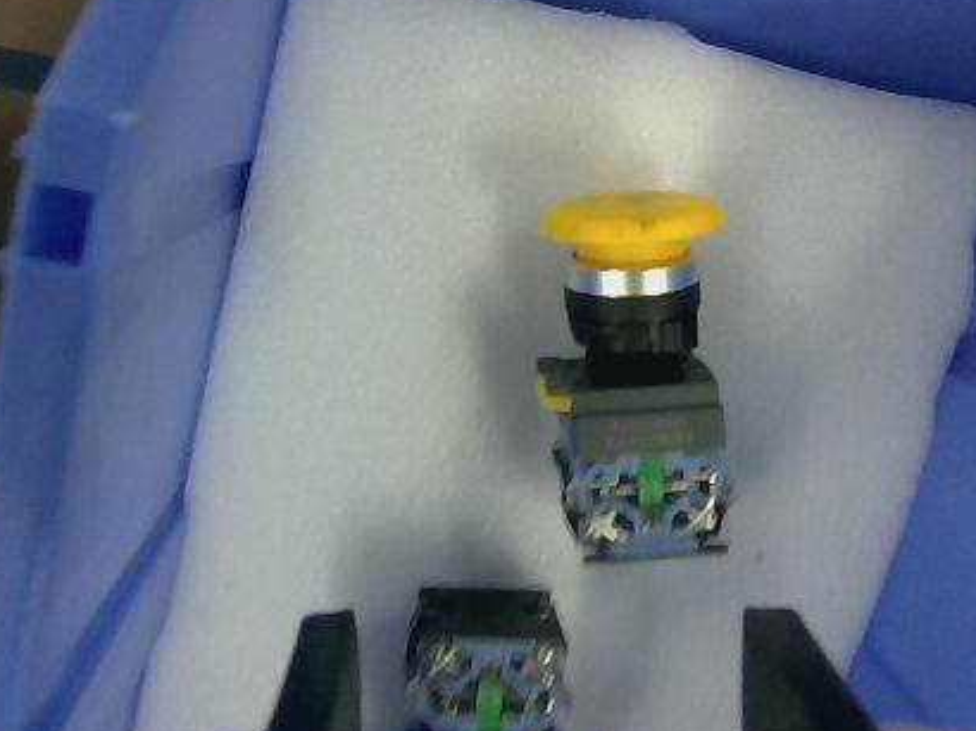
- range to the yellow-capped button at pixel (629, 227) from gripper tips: 10 cm
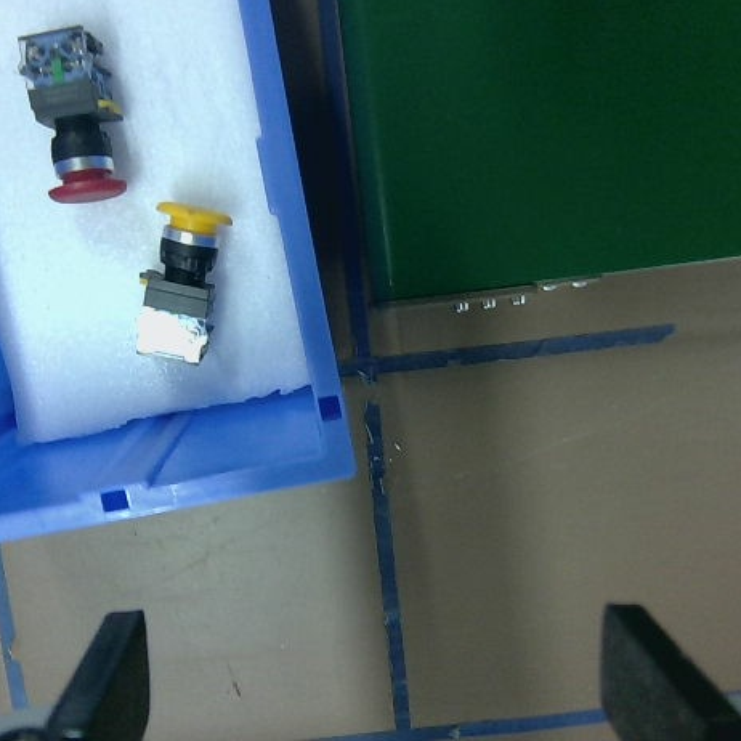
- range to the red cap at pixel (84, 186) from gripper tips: 27 cm
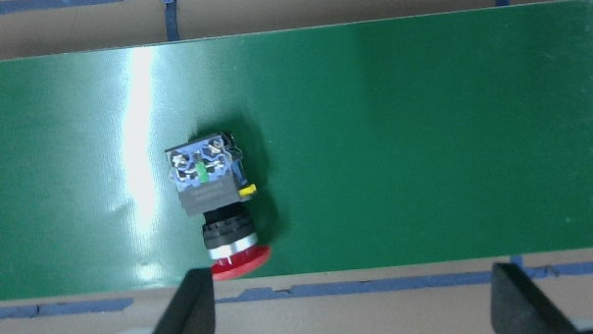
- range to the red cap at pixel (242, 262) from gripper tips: 12 cm
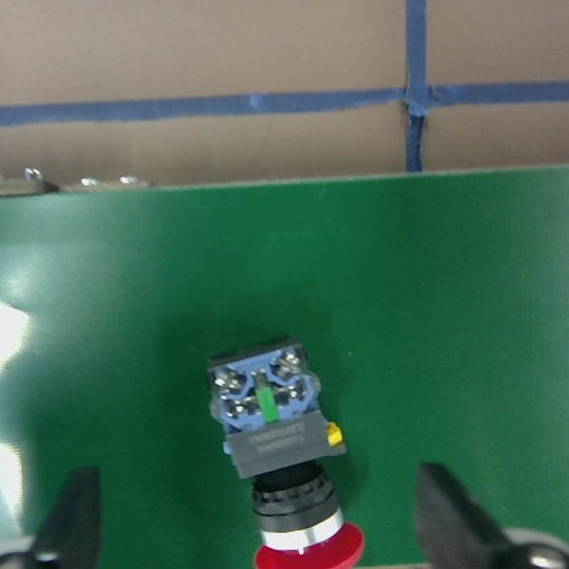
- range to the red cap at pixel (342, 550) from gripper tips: 7 cm
